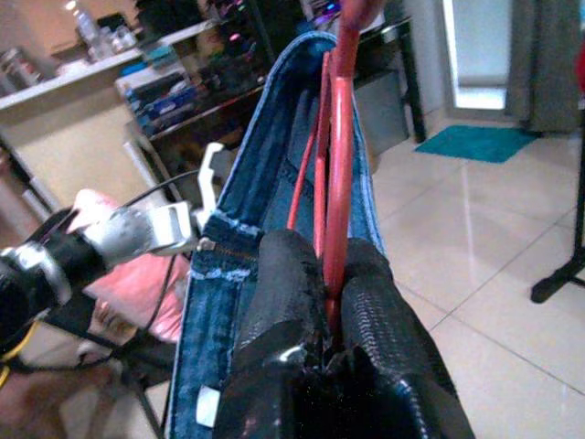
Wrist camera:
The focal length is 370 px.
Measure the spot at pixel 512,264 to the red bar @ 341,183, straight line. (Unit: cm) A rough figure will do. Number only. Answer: 119
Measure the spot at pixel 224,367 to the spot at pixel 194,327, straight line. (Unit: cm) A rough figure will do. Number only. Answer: 3
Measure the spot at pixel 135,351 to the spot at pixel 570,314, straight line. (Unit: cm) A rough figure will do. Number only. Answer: 106
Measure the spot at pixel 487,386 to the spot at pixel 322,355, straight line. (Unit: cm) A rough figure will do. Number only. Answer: 99
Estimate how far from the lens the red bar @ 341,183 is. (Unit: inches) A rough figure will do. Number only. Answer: 3
